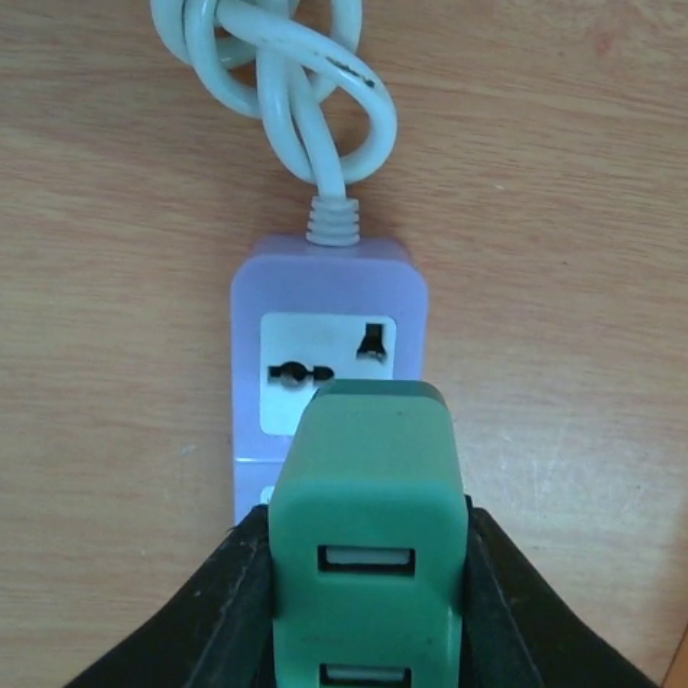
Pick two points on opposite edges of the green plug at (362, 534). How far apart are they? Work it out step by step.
Actual size: about 2.6 cm
Edges: (271, 534), (466, 534)
Size in the image = 466 - 271 = 195 px
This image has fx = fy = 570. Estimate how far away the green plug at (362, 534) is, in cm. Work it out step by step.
Depth = focal length * actual size / size in the image = 570 * 2.6 / 195 = 7.6 cm
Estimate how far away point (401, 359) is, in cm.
14.5
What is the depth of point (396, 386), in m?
0.107
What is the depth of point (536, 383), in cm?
18.3
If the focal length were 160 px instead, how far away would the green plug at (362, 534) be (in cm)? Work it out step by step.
Depth = focal length * actual size / size in the image = 160 * 2.6 / 195 = 2.1 cm
